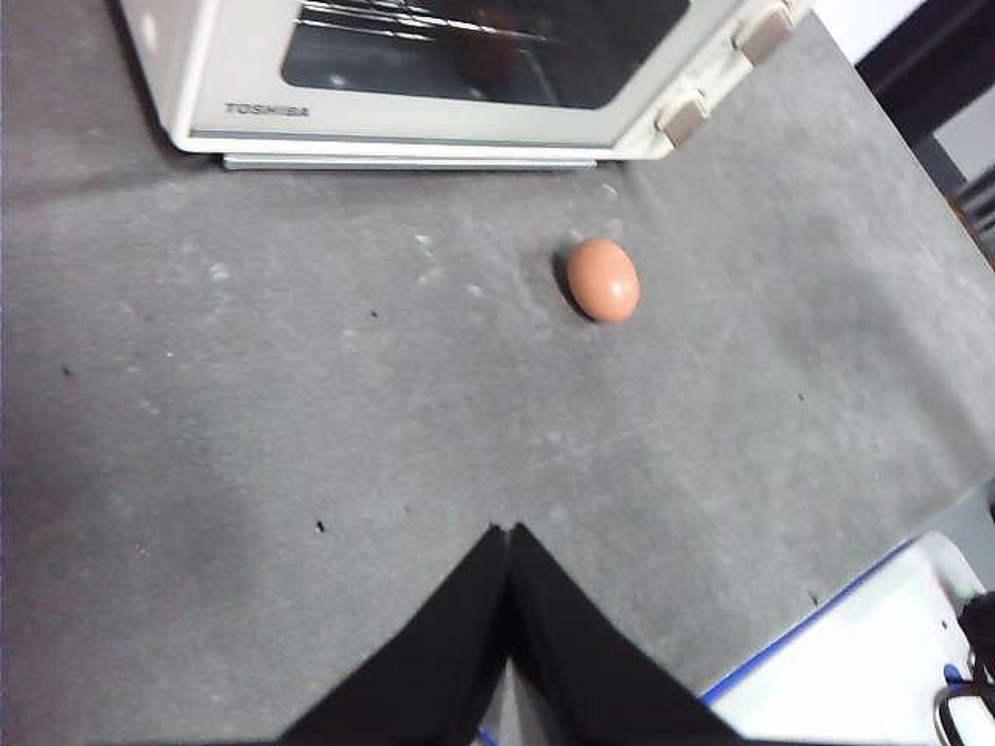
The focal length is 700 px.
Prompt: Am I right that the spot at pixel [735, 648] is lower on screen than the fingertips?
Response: Yep.

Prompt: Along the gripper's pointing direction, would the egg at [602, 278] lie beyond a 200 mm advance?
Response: yep

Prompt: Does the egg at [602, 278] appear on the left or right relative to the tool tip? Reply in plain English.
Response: The answer is right.

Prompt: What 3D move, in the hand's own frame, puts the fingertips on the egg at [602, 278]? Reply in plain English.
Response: You'd move 59 mm right, 30 mm down and 340 mm forward.

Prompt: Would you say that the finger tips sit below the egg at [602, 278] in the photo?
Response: Yep.

